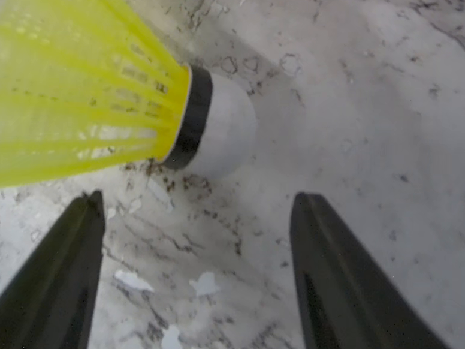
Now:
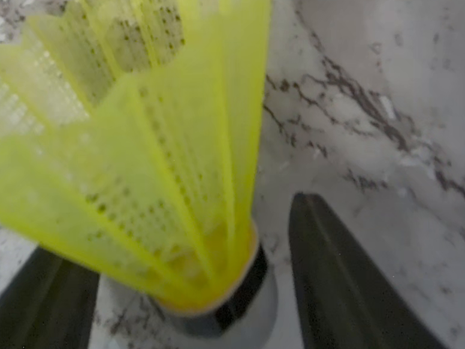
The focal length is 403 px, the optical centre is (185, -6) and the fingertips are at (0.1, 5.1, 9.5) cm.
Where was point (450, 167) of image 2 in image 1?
out of view
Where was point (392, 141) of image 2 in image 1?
out of view
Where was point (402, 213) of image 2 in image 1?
[355, 6]
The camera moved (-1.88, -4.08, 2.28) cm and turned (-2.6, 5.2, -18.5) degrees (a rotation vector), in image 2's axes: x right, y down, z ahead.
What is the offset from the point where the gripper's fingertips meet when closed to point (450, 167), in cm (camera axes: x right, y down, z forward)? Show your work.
Match in image 1: out of view, so can't triangulate
Depth by eye ≈ 10.5 cm
Right of the camera ≈ 6.9 cm
Down from the camera ≈ 4.2 cm
From the fingertips = (right, down, depth) − fingertips = (6.9, 4.2, 10.5) − (0.1, 5.1, 9.5) = (6.8, -0.9, 1.0) cm
Between the fingers? no
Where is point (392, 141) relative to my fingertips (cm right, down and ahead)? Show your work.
Match in image 1: out of view, so can't triangulate
Depth by eye ≈ 10.4 cm
Right of the camera ≈ 5.3 cm
Down from the camera ≈ 3.6 cm
From the fingertips = (right, down, depth) − fingertips = (5.3, 3.6, 10.4) − (0.1, 5.1, 9.5) = (5.2, -1.5, 0.9) cm
Between the fingers? no
